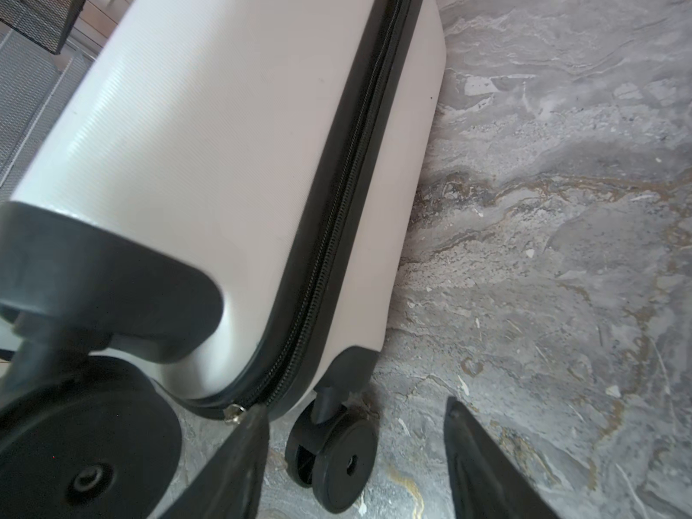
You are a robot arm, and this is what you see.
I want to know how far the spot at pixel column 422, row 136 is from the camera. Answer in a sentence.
The camera is 24.8cm from the spot at pixel column 422, row 136.

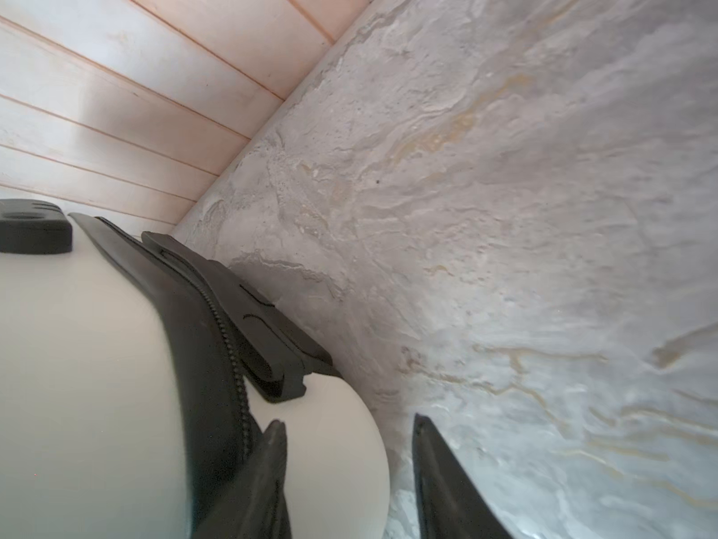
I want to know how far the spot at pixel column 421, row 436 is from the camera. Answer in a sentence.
The camera is 8.5cm from the spot at pixel column 421, row 436.

